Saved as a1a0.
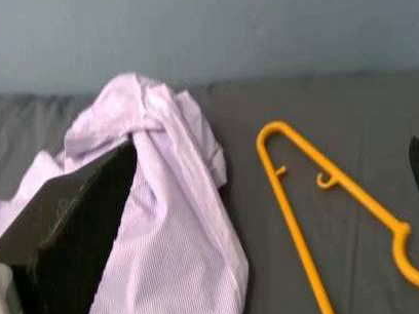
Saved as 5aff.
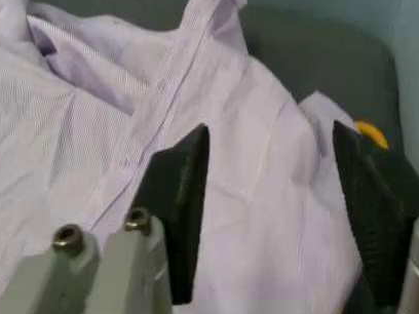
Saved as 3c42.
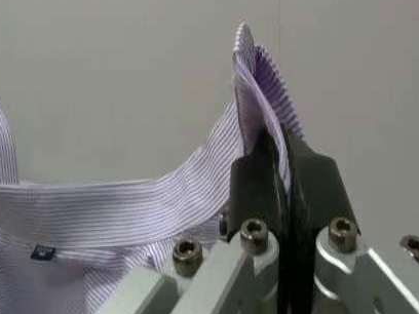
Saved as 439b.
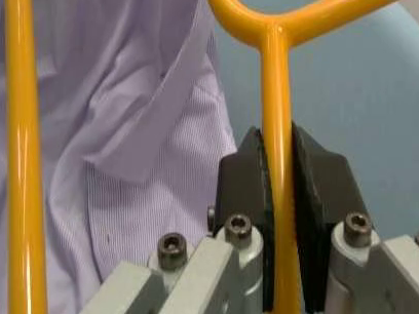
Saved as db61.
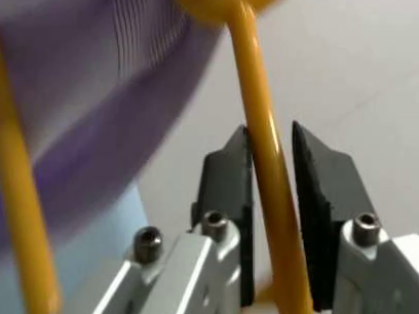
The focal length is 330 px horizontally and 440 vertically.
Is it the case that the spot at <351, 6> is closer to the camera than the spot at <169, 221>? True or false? false
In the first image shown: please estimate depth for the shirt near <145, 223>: around 0.389 m
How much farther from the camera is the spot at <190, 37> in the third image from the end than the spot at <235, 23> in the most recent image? 0.724 m
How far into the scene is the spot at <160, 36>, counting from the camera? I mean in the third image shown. around 0.918 m
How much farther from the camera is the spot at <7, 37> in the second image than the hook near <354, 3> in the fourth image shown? 0.268 m
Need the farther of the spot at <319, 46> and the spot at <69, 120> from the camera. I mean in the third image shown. the spot at <69, 120>
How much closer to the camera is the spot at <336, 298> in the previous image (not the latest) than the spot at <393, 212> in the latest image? 0.536 m
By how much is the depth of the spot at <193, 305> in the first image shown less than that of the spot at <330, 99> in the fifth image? 0.398 m
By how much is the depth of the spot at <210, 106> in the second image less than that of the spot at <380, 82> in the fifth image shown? 0.381 m
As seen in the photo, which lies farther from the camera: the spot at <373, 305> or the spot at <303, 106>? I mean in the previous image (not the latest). the spot at <303, 106>
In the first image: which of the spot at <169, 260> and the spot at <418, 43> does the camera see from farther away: the spot at <418, 43>
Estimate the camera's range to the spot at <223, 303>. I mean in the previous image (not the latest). around 0.075 m
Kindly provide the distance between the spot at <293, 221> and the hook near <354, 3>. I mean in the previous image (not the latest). around 0.073 m
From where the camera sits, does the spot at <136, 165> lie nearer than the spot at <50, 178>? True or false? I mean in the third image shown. true
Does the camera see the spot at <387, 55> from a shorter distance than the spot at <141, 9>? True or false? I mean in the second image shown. true
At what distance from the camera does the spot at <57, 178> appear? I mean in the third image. around 1.373 m
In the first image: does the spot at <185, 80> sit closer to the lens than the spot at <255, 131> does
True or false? false
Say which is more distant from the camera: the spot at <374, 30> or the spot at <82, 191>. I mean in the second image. the spot at <374, 30>
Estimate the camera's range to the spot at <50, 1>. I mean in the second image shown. around 0.613 m
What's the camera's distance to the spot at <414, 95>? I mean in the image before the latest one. around 0.476 m
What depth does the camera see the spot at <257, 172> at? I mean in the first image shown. around 0.455 m
